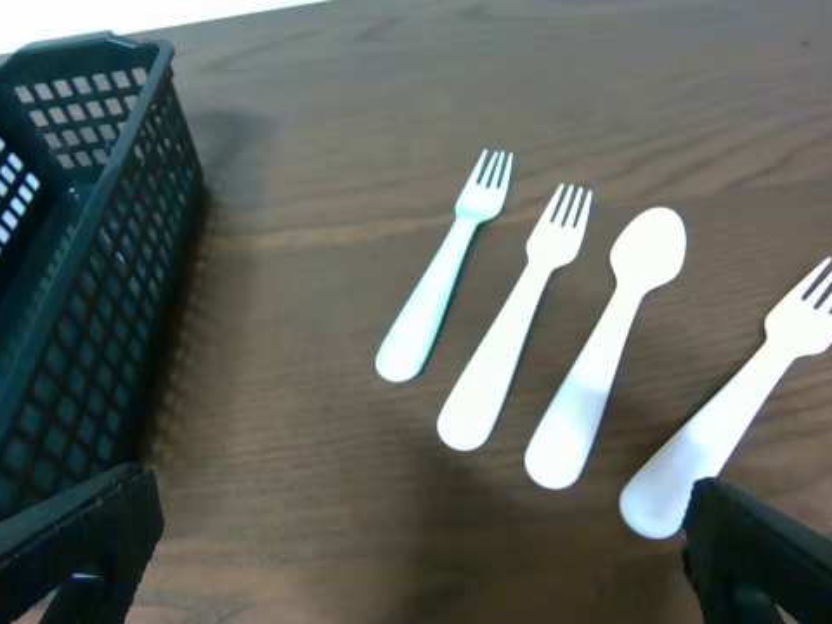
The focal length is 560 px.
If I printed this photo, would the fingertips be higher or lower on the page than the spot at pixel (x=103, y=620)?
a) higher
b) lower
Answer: a)
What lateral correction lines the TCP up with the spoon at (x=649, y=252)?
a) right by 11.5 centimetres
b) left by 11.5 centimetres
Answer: a)
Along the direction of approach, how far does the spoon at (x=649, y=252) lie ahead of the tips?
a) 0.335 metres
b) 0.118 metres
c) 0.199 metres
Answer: c)
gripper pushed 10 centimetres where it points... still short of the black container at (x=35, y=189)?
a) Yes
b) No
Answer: a)
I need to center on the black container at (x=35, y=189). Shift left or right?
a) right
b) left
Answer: b)
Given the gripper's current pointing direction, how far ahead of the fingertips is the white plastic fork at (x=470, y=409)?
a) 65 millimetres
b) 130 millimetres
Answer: b)
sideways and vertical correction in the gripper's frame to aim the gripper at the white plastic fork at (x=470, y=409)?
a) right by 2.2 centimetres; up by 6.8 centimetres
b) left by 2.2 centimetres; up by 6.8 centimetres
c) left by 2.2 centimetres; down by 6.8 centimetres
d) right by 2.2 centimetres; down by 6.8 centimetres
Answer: d)
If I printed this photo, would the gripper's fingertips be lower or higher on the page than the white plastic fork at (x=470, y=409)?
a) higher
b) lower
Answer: b)
